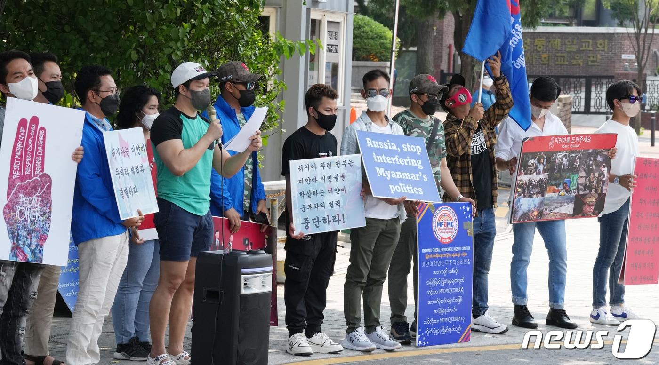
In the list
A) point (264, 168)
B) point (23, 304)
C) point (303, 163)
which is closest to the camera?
point (23, 304)

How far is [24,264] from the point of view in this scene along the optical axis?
416 inches

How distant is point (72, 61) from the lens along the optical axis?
1549cm

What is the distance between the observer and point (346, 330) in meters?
14.3

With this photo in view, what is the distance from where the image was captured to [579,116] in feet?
248

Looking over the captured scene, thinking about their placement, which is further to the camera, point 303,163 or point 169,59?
point 169,59

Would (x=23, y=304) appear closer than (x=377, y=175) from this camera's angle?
Yes

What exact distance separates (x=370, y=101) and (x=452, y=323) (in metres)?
1.94

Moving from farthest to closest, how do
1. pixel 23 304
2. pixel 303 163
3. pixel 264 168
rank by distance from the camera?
pixel 264 168 → pixel 303 163 → pixel 23 304

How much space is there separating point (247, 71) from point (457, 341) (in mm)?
2775

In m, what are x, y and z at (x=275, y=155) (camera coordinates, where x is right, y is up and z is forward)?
(-0.79, 0.39, 26.66)

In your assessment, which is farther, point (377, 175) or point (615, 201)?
point (615, 201)

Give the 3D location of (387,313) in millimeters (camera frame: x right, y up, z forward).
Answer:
(530, -1201, 16687)

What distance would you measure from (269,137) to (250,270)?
16.1 metres

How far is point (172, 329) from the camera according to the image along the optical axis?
475 inches

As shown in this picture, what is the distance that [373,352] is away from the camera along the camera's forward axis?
44.3ft

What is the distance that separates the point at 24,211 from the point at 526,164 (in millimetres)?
5949

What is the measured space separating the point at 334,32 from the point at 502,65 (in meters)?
13.5

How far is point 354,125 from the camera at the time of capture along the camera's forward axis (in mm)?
13516

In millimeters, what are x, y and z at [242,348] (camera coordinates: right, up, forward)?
(-509, -966, 10570)

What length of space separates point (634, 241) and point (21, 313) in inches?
278

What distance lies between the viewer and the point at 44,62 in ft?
36.7

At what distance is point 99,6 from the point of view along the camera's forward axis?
15320 mm
